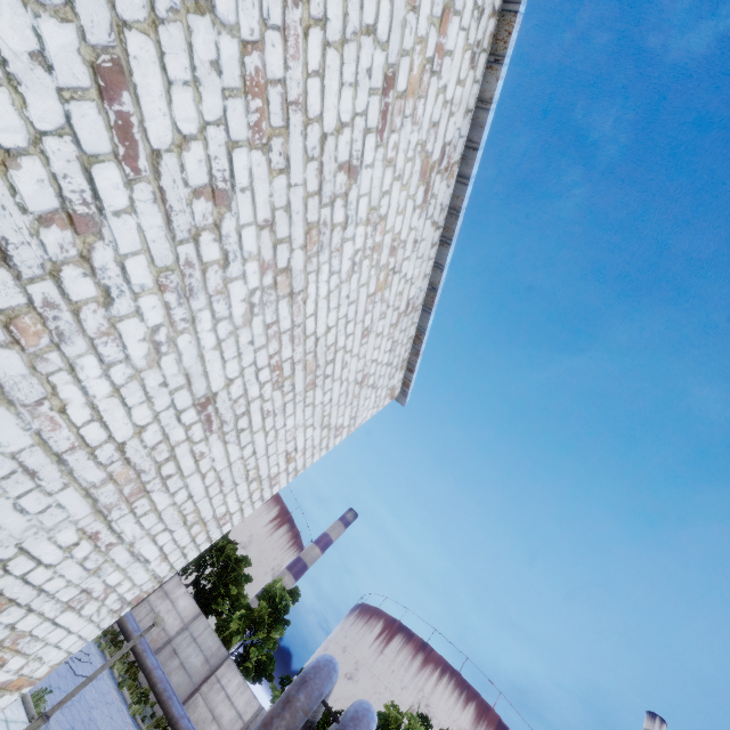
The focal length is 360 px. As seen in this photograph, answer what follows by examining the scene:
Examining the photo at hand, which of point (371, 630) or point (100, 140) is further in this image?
point (371, 630)

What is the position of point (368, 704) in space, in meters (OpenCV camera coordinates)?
(0.08, 6.50, 6.99)

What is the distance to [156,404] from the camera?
466 cm

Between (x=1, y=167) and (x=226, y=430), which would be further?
(x=226, y=430)

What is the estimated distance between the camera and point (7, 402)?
338 cm

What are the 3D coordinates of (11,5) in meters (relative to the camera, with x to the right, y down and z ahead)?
(-2.17, -2.21, 2.24)

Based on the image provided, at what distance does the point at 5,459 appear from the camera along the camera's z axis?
11.9ft

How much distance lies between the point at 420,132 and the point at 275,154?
107 inches

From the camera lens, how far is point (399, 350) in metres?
9.55

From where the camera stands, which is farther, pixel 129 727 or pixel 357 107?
pixel 129 727

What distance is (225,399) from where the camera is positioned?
5.57 metres

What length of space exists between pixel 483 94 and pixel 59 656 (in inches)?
456

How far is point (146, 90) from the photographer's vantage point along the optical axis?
9.62 feet

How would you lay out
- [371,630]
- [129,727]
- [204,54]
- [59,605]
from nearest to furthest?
[204,54] → [59,605] → [129,727] → [371,630]

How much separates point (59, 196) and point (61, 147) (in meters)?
0.36

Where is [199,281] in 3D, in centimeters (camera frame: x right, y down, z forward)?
(-190, -96, 418)

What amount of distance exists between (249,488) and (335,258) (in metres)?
5.01

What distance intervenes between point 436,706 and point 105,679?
73.7 metres

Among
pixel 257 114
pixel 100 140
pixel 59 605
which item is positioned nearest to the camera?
pixel 100 140

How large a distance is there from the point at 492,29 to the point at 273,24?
4.08 metres

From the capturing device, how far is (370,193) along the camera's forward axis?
18.1ft

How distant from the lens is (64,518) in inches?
179

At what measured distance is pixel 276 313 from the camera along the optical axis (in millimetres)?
5395
